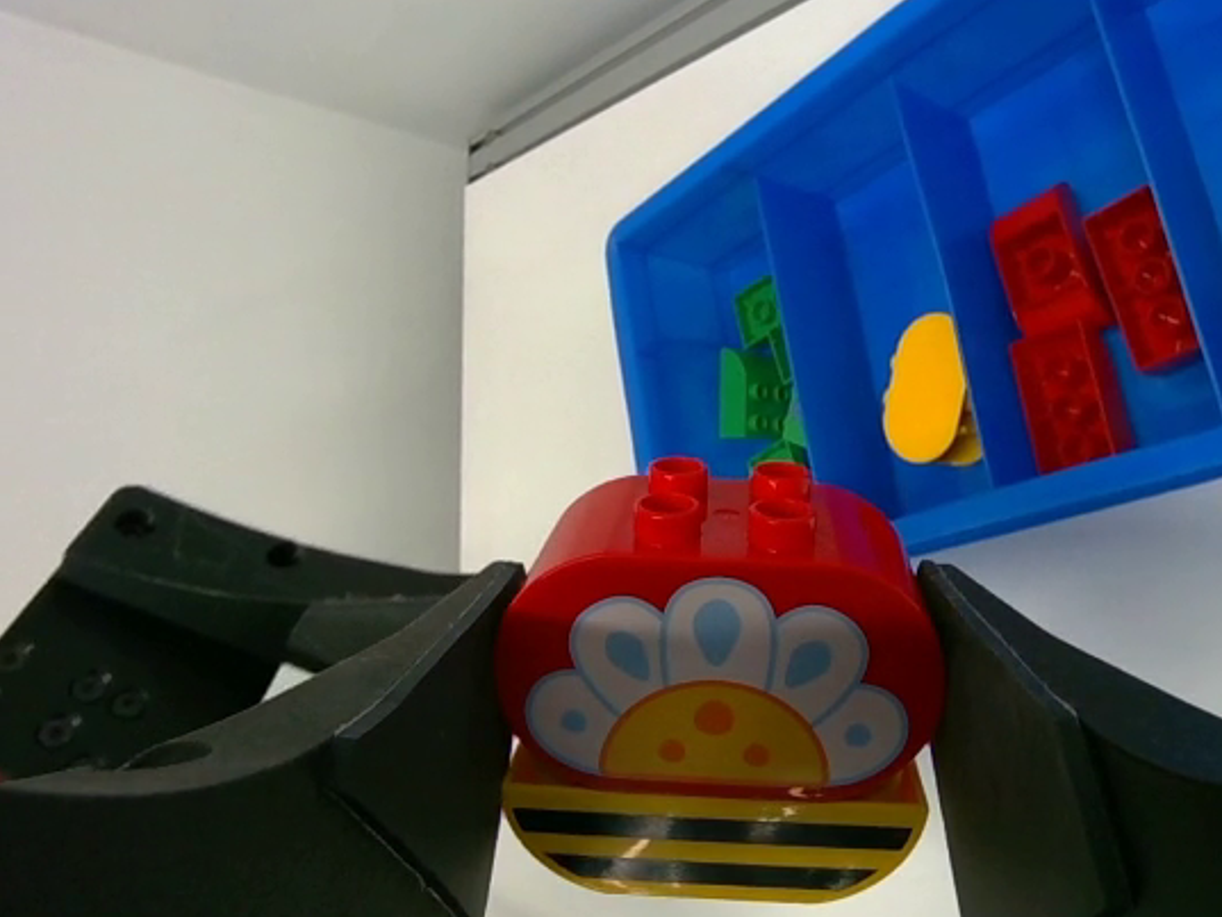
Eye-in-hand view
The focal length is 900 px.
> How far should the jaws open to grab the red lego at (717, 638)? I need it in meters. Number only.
0.058
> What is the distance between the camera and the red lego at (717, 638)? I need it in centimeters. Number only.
11.9
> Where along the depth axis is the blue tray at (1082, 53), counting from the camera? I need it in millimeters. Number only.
365
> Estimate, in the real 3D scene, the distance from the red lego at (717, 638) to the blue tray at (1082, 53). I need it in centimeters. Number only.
34.2
